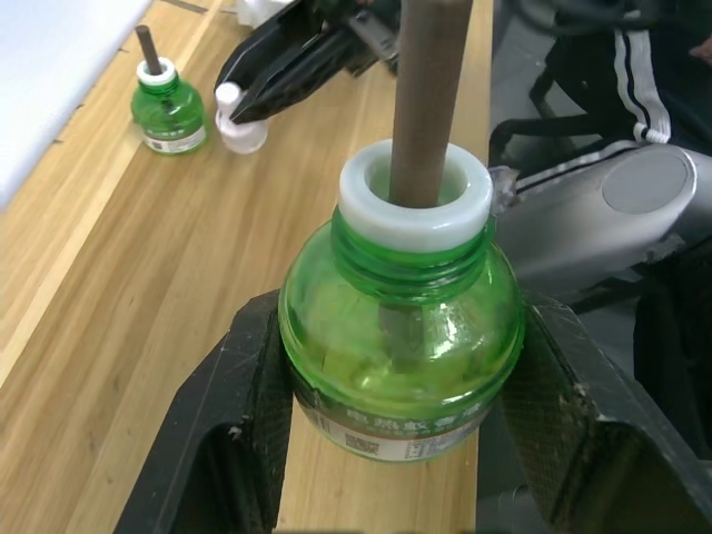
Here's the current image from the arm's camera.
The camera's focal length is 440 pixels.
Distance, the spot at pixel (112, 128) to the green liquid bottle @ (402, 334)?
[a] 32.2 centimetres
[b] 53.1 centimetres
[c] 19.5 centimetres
a
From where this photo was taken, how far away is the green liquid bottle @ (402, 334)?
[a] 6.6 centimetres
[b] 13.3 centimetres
a
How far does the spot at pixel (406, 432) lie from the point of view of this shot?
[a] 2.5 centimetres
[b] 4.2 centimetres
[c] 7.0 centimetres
c
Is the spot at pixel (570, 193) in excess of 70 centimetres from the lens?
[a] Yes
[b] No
b
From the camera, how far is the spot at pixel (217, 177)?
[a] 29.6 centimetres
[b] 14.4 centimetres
a
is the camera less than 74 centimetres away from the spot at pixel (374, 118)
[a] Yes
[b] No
a
